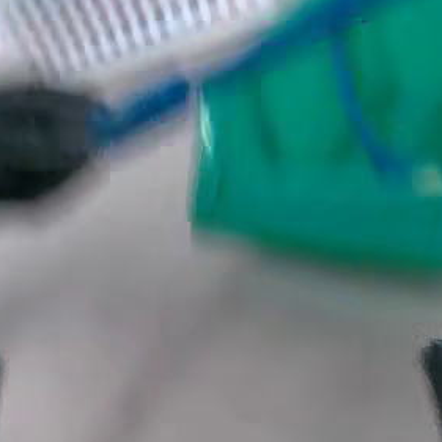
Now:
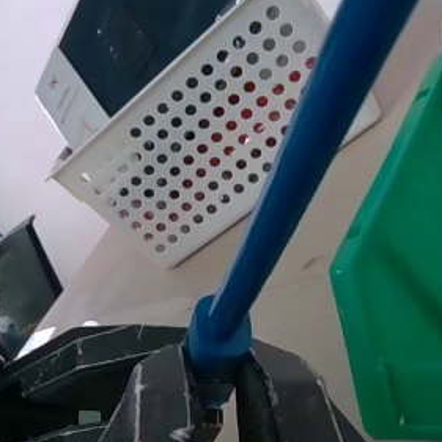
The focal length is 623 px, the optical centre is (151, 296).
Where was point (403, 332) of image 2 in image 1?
[244, 159]
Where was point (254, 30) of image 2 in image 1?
out of view
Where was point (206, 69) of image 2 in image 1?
out of view
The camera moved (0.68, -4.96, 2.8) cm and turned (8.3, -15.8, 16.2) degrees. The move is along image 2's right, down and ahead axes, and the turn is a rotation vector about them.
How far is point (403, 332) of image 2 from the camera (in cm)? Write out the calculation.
Same point in image 1: (244, 159)
Lens distortion: small
Without the rotation = (244, 159) rotated by (-8.3, 15.8, -16.2) degrees = (392, 198)
Parallax in y = 198 - 332 = -134 px
Pixels from centre = 198 - 296 = -98 px
Depth = (focal length * move down - pixels from centre * move ahead) / parallax = (623 * (-4.96) - (-98) * 2.8) / (-134) = (-3090.08 - (-274.4)) / (-134) = -2815.68 / (-134) = 21.0 cm
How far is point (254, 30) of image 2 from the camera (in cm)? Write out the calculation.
Same point in image 1: out of view, so can't triangulate
Depth: about 41.8 cm
